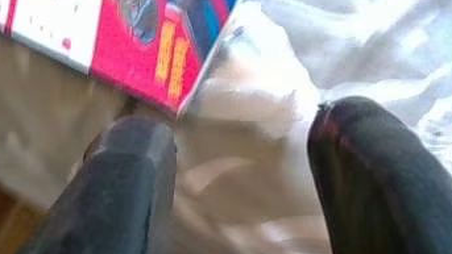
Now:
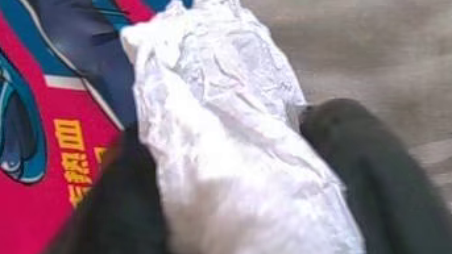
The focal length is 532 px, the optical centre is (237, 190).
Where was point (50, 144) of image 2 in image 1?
[158, 30]
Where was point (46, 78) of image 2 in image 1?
[167, 3]
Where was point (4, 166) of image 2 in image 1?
[134, 32]
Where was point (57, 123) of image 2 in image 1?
[164, 23]
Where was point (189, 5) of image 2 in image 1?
out of view
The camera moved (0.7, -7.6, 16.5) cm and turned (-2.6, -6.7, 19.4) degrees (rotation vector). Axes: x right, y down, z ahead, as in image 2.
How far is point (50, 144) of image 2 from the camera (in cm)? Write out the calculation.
In image 1: (158, 30)
Lens distortion: small
With the camera's turn undone = (158, 30) rotated by (2.6, 6.7, -19.4) degrees = (167, 32)
Parallax in x = 167 - 50 = 117 px
Pixels from centre = 167 - 237 = -70 px
Depth = (focal length * move right - pixels from centre * move ahead) / parallax = (532 * 0.7 - (-70) * 16.5) / 117 = (372.4 - (-1155)) / 117 = 1527.4 / 117 = 13.1 cm
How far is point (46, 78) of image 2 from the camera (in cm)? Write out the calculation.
In image 1: (167, 3)
Lens distortion: small
With the camera's turn undone = (167, 3) rotated by (2.6, 6.7, -19.4) degrees = (166, 3)
Parallax in x = 166 - 46 = 120 px
Pixels from centre = 166 - 237 = -71 px
Depth = (focal length * move right - pixels from centre * move ahead) / parallax = (532 * 0.7 - (-71) * 16.5) / 120 = (372.4 - (-1171.5)) / 120 = 1543.9 / 120 = 12.9 cm
